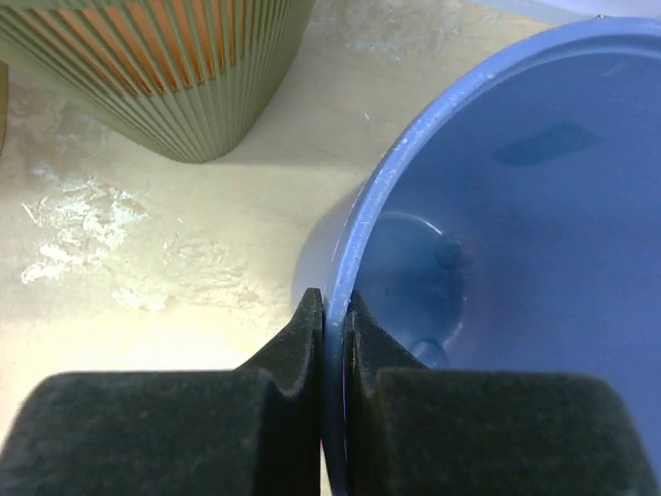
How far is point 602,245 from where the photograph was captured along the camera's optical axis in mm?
209

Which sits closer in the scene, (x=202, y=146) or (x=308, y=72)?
(x=202, y=146)

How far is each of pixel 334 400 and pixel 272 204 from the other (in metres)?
0.303

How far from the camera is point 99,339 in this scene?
1.170 ft

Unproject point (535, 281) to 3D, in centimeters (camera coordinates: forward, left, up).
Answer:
(23.9, -11.7, -1.7)

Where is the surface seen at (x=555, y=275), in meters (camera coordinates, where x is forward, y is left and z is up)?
(0.230, -0.124, -0.012)

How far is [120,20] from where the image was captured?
12.5 cm

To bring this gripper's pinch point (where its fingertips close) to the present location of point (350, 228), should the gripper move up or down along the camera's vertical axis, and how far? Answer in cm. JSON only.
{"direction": "up", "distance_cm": 2.3}

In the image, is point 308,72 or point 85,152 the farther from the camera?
point 308,72

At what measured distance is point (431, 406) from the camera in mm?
33

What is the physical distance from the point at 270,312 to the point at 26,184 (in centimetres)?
23.8

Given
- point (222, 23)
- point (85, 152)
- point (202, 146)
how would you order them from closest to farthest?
point (222, 23) → point (202, 146) → point (85, 152)

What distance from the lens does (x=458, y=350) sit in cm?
27.1

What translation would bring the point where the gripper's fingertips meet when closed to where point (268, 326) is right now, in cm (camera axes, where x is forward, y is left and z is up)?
(23.8, 6.5, -5.3)

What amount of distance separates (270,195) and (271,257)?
0.194 feet

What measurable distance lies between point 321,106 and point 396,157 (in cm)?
30.9

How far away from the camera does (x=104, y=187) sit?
0.358m

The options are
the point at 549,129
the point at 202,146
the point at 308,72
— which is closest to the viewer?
the point at 549,129

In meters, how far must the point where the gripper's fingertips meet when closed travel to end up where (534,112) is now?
0.112

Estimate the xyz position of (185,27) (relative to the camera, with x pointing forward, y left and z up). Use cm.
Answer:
(14.1, 5.3, 7.9)

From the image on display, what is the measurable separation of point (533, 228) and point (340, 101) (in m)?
0.245

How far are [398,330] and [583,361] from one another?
0.108 metres

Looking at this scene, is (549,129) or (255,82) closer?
(549,129)

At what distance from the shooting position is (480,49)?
0.435m

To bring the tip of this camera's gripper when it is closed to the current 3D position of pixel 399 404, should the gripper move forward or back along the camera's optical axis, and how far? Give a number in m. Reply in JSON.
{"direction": "back", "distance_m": 0.116}

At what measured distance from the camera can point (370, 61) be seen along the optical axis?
0.409 meters

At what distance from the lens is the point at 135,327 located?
363 mm
